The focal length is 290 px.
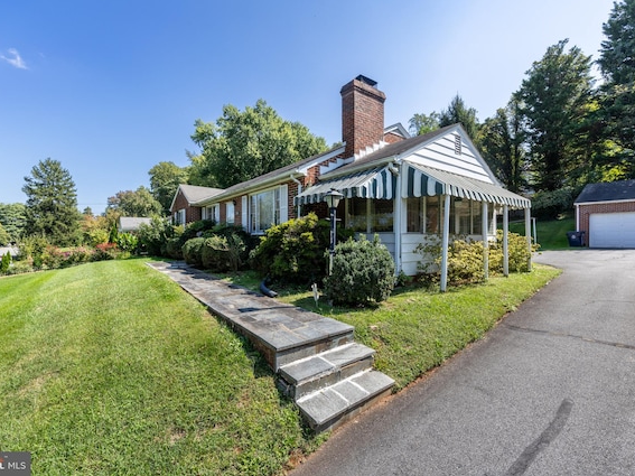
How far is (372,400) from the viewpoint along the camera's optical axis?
367cm

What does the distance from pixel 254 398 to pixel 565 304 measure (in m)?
7.48

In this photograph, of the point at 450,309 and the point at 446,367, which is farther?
the point at 450,309

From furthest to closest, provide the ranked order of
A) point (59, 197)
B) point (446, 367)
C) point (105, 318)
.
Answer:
point (59, 197) → point (105, 318) → point (446, 367)

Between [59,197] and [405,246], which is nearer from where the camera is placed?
[405,246]

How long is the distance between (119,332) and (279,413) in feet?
11.1

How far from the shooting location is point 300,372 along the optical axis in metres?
3.64

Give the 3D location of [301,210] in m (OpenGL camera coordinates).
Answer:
(-0.58, 1.01, -10.27)

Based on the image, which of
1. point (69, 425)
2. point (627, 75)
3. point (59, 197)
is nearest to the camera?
point (69, 425)

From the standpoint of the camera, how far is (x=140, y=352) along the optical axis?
418 centimetres

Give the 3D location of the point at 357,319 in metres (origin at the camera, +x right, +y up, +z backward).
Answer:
(0.74, -1.50, -5.29)

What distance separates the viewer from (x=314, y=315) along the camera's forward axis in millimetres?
5419

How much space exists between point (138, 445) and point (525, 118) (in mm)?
39382

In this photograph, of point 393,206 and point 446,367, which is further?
point 393,206

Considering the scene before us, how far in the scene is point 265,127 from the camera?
91.2 ft

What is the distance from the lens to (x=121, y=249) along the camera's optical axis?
65.5 feet

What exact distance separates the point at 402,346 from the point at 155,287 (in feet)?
21.3

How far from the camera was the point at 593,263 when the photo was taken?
39.4 ft

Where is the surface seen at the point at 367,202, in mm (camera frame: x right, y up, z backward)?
(1650, 1189, -9485)

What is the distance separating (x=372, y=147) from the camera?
11324 millimetres

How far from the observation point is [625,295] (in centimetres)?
724

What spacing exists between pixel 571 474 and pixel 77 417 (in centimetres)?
482

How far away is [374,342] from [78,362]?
4.41 metres
